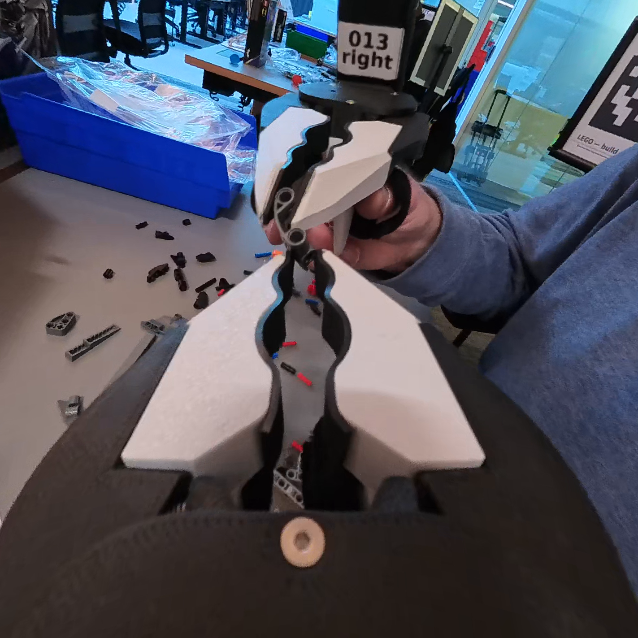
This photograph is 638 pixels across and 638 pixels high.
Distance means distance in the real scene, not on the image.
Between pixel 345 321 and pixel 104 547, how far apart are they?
6.6 centimetres

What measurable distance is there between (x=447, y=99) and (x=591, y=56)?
228.3cm

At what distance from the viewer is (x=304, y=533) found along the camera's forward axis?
0.054m

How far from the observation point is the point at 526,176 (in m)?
4.011

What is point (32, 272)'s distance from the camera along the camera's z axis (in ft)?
1.124

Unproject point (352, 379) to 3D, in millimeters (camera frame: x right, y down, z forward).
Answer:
(7, 13, 80)

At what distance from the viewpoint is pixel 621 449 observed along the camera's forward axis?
0.253 meters

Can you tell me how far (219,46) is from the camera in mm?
1722

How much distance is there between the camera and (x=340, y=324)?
9.8 cm

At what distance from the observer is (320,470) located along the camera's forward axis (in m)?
0.278

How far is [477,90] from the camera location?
3.685 metres

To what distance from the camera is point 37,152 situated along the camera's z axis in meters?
0.447

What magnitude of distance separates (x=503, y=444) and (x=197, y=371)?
2.47 inches

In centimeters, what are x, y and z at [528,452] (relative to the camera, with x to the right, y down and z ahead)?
(3.7, 2.3, 6.8)

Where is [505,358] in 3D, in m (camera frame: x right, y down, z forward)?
(0.184, 0.038, 0.369)

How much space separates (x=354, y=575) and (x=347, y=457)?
0.027 metres

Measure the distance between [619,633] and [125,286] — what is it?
405mm
